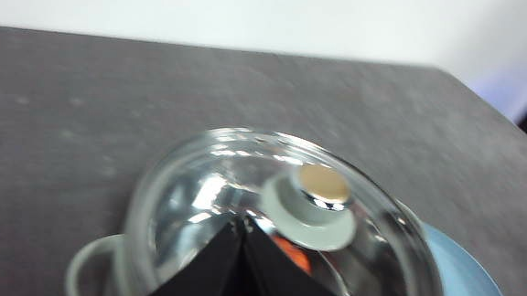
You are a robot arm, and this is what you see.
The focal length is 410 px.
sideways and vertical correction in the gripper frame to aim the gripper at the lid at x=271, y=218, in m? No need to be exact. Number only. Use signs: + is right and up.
(0.02, -0.07)
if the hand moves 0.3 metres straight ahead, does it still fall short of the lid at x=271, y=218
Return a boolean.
False
